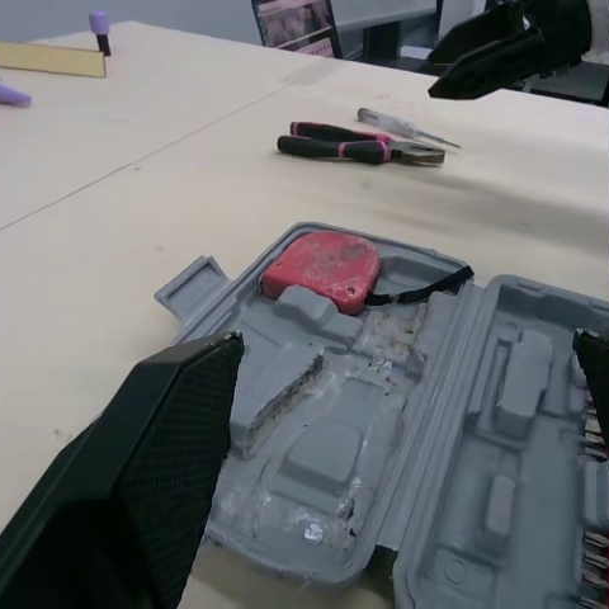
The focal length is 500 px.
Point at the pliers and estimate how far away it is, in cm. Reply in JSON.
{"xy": [312, 140], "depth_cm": 45.5}
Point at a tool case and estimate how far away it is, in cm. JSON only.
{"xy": [416, 430], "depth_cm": 21.1}
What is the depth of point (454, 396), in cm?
22.4
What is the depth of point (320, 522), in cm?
18.4
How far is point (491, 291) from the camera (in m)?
0.28
